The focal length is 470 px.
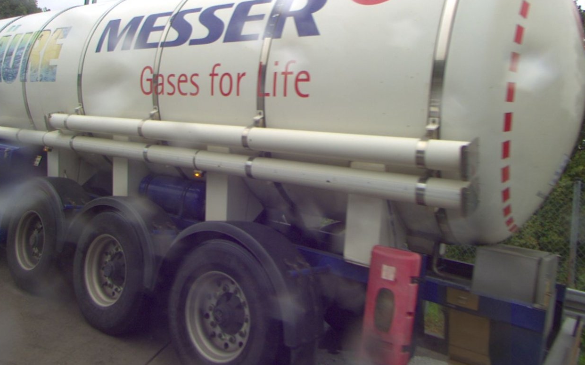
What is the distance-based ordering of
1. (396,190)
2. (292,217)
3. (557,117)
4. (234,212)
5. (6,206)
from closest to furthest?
(396,190)
(557,117)
(234,212)
(292,217)
(6,206)

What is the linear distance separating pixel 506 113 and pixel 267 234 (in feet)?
9.53

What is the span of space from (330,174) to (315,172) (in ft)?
0.35

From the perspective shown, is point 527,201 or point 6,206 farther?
point 6,206

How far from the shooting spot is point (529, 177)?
9.31 ft

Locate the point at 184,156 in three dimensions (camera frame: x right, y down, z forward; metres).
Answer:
(-0.87, -0.20, 3.66)

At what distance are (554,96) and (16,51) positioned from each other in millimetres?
5669

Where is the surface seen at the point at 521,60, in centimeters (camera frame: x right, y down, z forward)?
(122, -63, 256)

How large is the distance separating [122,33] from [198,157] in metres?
1.63

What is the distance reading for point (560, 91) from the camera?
2.77 m

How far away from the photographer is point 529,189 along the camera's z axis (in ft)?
9.49

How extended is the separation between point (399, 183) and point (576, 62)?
4.05ft

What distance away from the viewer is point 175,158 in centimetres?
373

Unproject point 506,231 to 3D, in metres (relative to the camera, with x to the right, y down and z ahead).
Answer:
(1.36, 0.30, 3.10)

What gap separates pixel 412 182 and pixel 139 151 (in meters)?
2.38

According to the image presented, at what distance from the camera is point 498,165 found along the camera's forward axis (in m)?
2.71

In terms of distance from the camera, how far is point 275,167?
3.18 meters

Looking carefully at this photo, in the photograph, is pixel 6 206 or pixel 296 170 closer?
pixel 296 170

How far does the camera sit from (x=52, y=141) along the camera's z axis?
191 inches

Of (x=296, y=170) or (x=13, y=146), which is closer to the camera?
(x=296, y=170)

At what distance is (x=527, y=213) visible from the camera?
3.07 meters

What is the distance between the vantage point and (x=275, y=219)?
16.7ft

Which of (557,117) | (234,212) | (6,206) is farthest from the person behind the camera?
(6,206)
